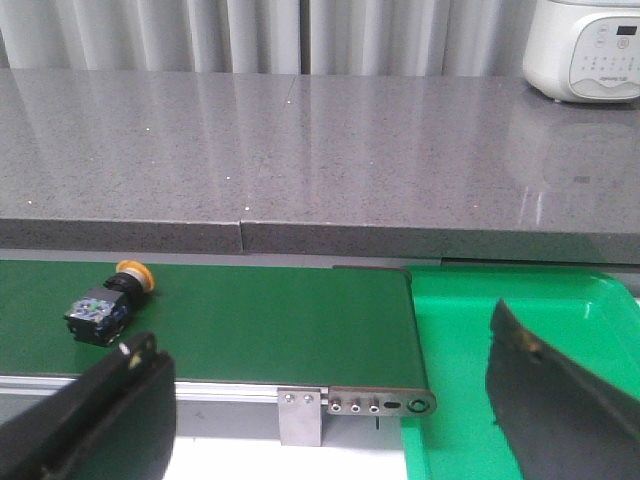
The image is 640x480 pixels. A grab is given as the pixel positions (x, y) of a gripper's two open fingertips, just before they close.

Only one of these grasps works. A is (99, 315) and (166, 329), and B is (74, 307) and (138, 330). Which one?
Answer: B

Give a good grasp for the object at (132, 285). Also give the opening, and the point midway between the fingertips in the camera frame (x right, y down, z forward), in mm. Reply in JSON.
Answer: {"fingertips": [[55, 328], [120, 345]], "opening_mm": 65, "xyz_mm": [-191, 90, 414]}

